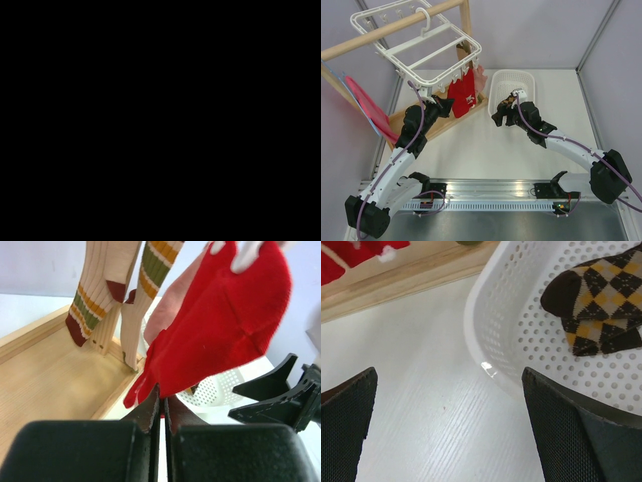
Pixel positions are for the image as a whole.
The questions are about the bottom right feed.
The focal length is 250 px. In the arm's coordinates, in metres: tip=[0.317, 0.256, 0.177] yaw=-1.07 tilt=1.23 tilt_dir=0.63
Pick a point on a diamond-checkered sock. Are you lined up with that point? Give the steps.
Diamond-checkered sock: pixel (604, 293)
Going straight down, the gripper lands at: (498, 400)
Gap right in the picture ~ 0.123 m
Gap up in the picture ~ 0.098 m
Picture right, in the arm's axes = (cos(yaw), sin(yaw)) = (cos(-1.07), sin(-1.07)) = (0.480, -0.877)
Picture up, in the arm's axes = (-sin(yaw), cos(yaw)) = (0.877, 0.480)
Move = gap right * picture right + gap up * picture up = 0.123 * (0.480, -0.877) + 0.098 * (0.877, 0.480) = (0.145, -0.061) m
Goal = tip + move = (0.317, 0.256) + (0.145, -0.061) = (0.462, 0.195) m
Length of the move = sqrt(0.145**2 + (-0.061)**2) = 0.157 m
Lined up (within 0.02 m)? 0.157 >= 0.02, so no
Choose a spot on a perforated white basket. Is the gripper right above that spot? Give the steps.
Perforated white basket: pixel (517, 313)
Going straight down, the gripper lands at: (498, 400)
Gap right in the picture ~ 0.032 m
Gap up in the picture ~ 0.102 m
Picture right, in the arm's axes = (cos(yaw), sin(yaw)) = (cos(-1.07), sin(-1.07)) = (0.480, -0.877)
Picture up, in the arm's axes = (-sin(yaw), cos(yaw)) = (0.877, 0.480)
Move = gap right * picture right + gap up * picture up = 0.032 * (0.480, -0.877) + 0.102 * (0.877, 0.480) = (0.105, 0.021) m
Goal = tip + move = (0.317, 0.256) + (0.105, 0.021) = (0.422, 0.277) m
Length of the move = sqrt(0.105**2 + 0.021**2) = 0.107 m
Lined up (within 0.02 m)? 0.107 >= 0.02, so no
